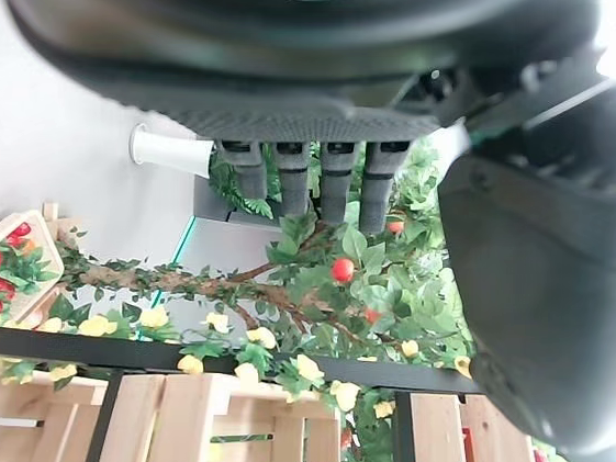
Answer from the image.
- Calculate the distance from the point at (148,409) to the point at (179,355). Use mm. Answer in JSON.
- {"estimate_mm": 65}
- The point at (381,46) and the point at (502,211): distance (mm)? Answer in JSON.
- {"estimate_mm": 56}
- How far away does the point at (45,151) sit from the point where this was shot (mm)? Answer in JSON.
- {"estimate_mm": 1191}
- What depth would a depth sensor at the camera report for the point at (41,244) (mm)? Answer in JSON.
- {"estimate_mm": 1233}
